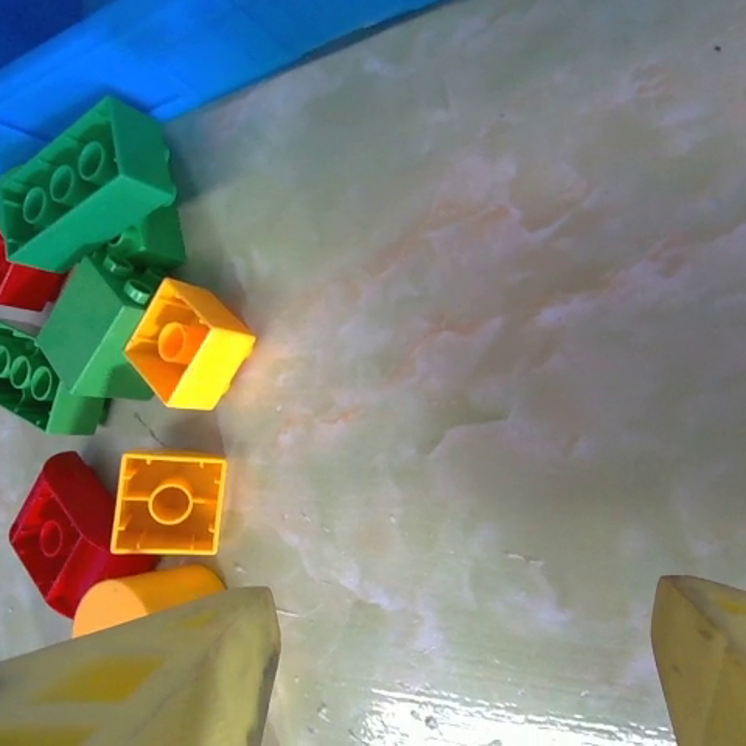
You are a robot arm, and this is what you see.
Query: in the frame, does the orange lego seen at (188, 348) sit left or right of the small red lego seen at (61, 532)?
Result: Right
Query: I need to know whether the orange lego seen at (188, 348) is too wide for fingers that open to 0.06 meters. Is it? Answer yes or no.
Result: No
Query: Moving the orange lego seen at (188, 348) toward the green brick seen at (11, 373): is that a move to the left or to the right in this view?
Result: Left
